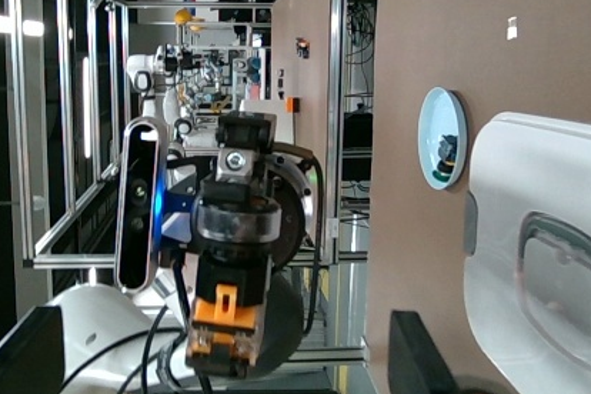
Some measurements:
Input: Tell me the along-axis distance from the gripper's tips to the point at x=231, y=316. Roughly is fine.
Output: 4 inches.
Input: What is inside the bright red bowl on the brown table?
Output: The bowl on the table is pale blue rather than red, and it holds a small dark object with some green.
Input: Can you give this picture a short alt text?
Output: A robot's wrist view of a lab with another robot arm beside a brown table, turned sideways.
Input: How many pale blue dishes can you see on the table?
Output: There is one pale blue dish on the table.
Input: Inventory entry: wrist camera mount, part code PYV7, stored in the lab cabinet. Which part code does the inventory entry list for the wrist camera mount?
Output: The entry lists the part code PYV7.
